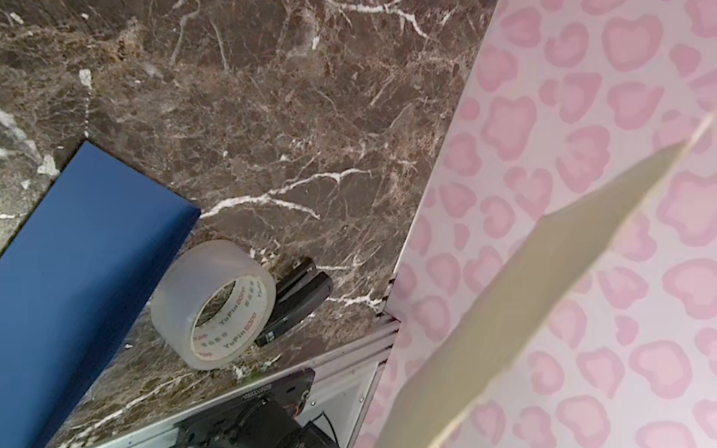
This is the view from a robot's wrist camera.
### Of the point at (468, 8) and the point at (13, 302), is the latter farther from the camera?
no

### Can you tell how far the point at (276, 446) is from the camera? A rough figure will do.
564 mm

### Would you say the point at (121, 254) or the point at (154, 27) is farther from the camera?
the point at (121, 254)

